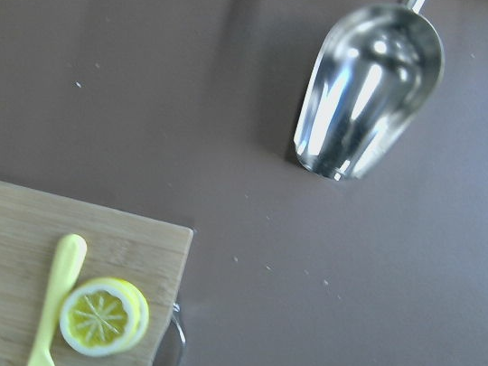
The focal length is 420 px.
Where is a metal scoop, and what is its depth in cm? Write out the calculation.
Position in the image: (377, 70)
Opposite edges: (331, 31), (426, 98)
Apparent span = sqrt((426 - 331)^2 + (98 - 31)^2) = 116 px
Actual span ≈ 9.6 cm
Distance = focal length * actual span / apparent span = 420 * 9.6 / 116 = 34.8 cm
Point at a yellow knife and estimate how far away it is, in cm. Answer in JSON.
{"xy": [70, 250], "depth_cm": 32.9}
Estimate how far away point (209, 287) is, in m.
0.357
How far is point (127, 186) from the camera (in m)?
0.359
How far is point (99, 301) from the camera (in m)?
0.325
